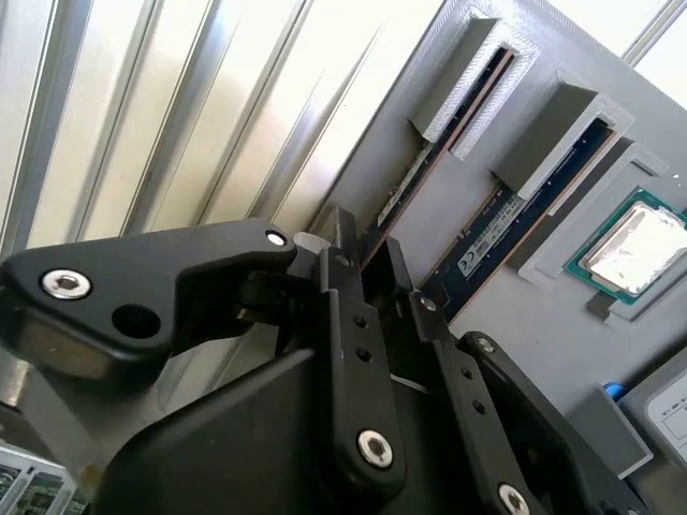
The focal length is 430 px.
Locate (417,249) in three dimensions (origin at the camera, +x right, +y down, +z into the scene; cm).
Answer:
(2.9, -0.3, 16.7)

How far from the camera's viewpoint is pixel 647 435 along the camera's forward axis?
18.8 centimetres

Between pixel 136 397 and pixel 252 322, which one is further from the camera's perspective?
pixel 252 322

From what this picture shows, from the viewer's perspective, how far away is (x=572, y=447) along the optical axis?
0.088 m

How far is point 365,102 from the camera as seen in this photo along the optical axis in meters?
0.143

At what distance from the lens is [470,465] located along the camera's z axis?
0.222ft

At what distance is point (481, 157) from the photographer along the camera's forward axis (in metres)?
0.149

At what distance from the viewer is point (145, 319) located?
6.8 cm

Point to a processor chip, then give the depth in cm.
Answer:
(633, 252), 15.4 cm

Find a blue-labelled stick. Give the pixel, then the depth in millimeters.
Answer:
[515,230], 138 millimeters

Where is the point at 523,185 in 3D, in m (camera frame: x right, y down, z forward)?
(0.056, -0.022, 0.130)

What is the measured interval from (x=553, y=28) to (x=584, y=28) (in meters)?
0.013

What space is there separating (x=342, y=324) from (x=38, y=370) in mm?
52

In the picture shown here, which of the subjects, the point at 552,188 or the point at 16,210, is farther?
the point at 16,210

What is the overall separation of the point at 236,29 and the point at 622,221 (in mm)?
146

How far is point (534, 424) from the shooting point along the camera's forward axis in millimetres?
94

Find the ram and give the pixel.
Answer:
(426, 171)

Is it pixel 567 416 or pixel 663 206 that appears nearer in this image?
pixel 663 206

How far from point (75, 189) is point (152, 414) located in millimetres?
128

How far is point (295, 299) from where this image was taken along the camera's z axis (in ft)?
0.361
